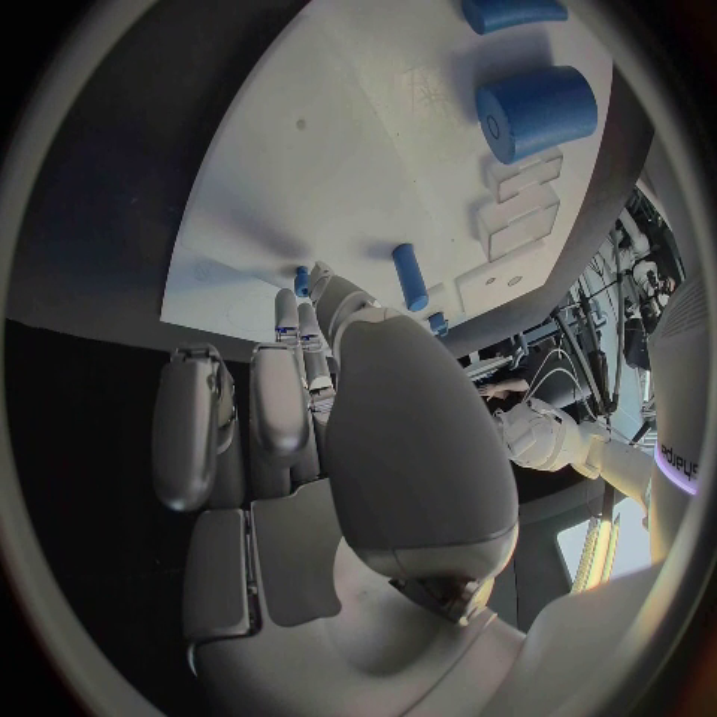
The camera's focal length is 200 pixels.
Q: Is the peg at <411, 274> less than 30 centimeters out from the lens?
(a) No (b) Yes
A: b
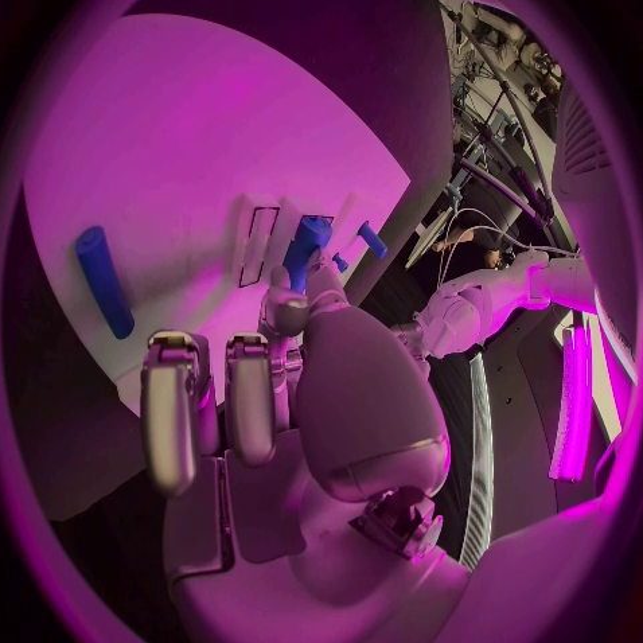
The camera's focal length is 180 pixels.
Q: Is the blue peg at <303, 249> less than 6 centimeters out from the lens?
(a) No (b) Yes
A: a
